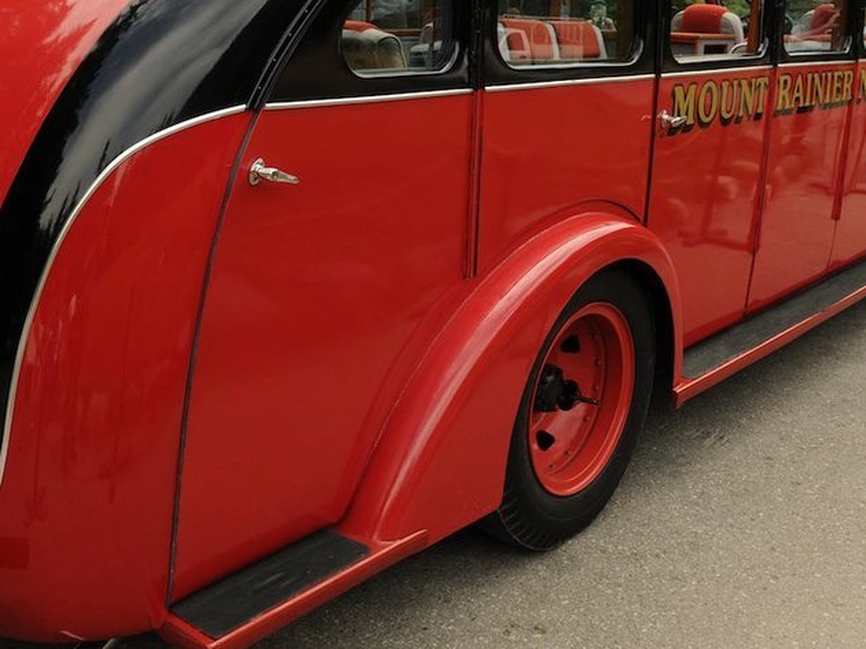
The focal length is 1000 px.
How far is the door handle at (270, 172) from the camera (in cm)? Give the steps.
Edge pixels: (246, 179), (299, 179)
Actual size: about 11.3 cm
Size in pixels = 299 - 246 = 53 px
Depth = focal length * actual size / size in pixels = 1000 * 11.3 / 53 = 213.2 cm
